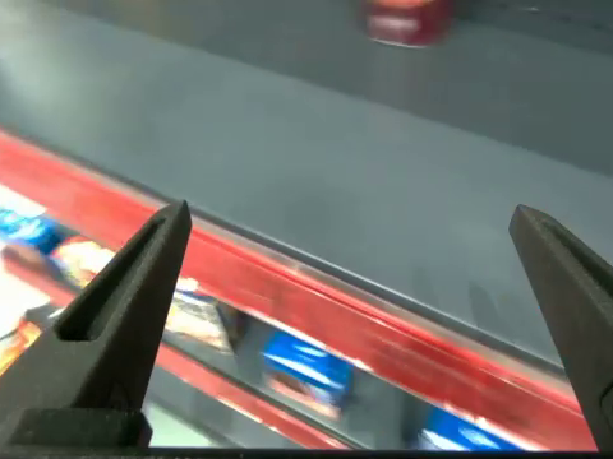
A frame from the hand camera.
Q: Tell me how far it is between the surface at (395, 292) and the surface at (176, 75). Round it. Tell me briefly.
A: roughly 26 cm
Q: At what distance from the camera does the surface at (494, 348) appear? Round it. Tell me briefly.
A: 21 cm.
Q: What's farther from the viewpoint: the surface at (337, 208) or the surface at (176, 75)? Answer in a sentence.
A: That's the surface at (176, 75).
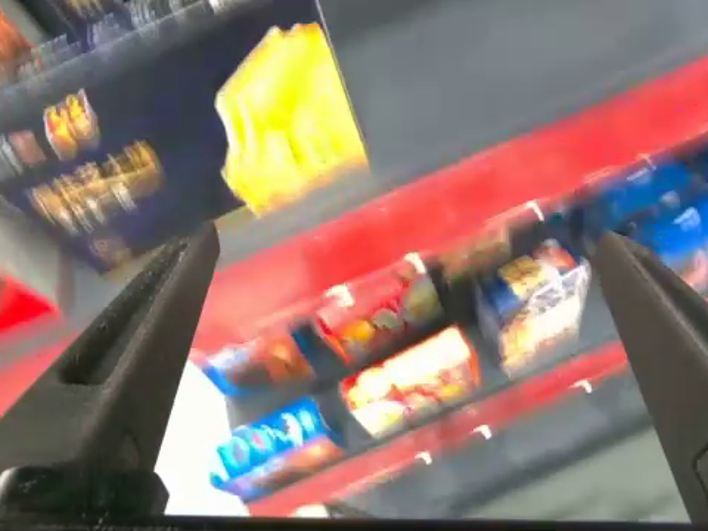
Q: Tell me how far it is between the surface at (179, 264) and the surface at (455, 506). Round it. Tell me briefly.
A: roughly 93 cm
Q: At what distance from the camera does the surface at (179, 264) appear? Round it. Tell me briefly.
A: 11 cm.
Q: What's farther from the viewpoint: the surface at (484, 481) or the surface at (698, 422)? Answer in a sentence.
A: That's the surface at (484, 481).
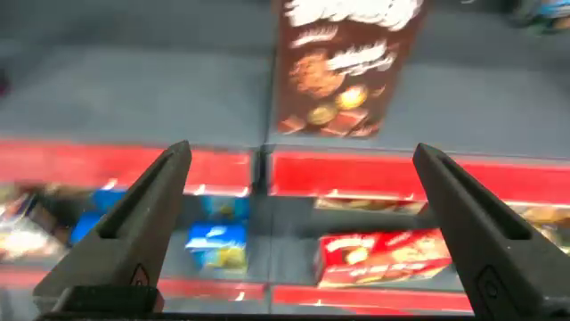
Q: Tell me how far it is between the surface at (133, 92) and the surface at (183, 304). Round it. Tell me briefly.
A: roughly 48 cm
Q: At what distance from the camera does the surface at (298, 111) appear? Round it. Tell me briefly.
A: 24 cm.
Q: What's farther from the viewpoint: the surface at (217, 283) or the surface at (534, 70)? Answer in a sentence.
A: That's the surface at (217, 283).
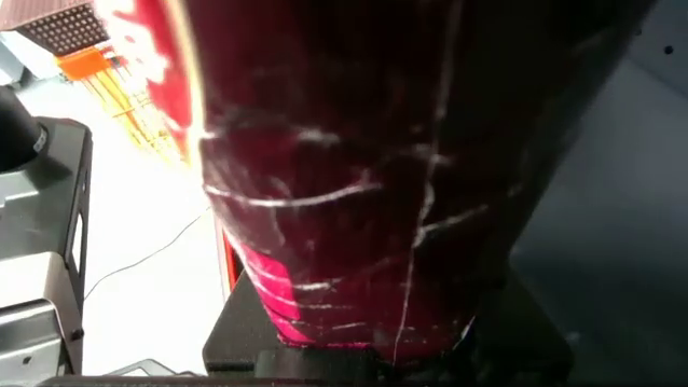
Q: Tell me how far it is between the surface at (589, 226) and the surface at (661, 56). Round it. Tell me briefly.
A: roughly 13 cm
Q: At what distance from the camera does the surface at (591, 206) appear? Round it. Tell me briefly.
A: 21 cm.
